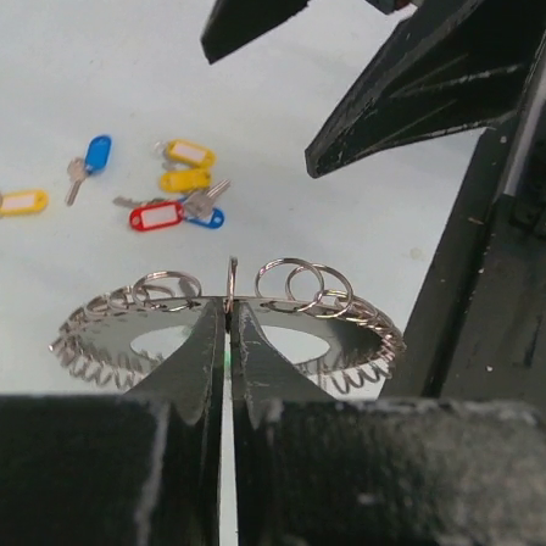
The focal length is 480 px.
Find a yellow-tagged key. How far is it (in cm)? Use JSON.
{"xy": [182, 180], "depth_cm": 44.4}
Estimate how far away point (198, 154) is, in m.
0.461
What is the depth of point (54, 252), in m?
0.405
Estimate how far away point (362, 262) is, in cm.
42.7
